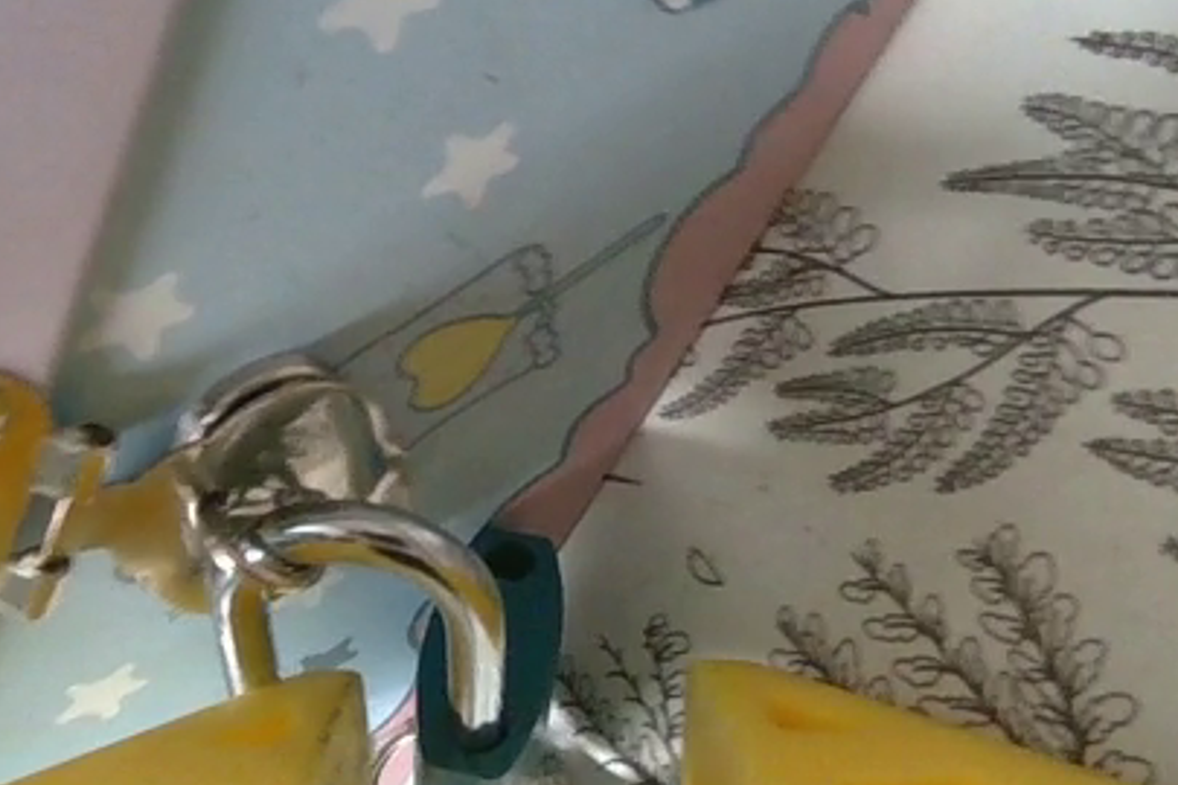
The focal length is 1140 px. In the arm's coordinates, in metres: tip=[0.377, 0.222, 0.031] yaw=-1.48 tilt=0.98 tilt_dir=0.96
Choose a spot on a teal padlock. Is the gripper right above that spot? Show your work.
Teal padlock: at (478, 774)
Where the gripper would land: (529, 719)
Offset right in the image: about -0.008 m
Offset up in the image: about -0.006 m
Image right, in the arm's axes = (cos(yaw), sin(yaw)) = (cos(-1.48), sin(-1.48)) = (0.091, -0.996)
Image up, in the arm's axes = (-sin(yaw), cos(yaw)) = (0.996, 0.091)
Move = offset right * image right + offset up * image up = -0.008 * (0.091, -0.996) + (-0.006) * (0.996, 0.091) = (-0.007, 0.007) m
Target = tip + move = (0.377, 0.222) + (-0.007, 0.007) = (0.370, 0.229) m
Length of the move = sqrt((-0.007)^2 + 0.007^2) = 0.010 m
Lined up (within 0.02 m)? 0.010 < 0.02, so yes
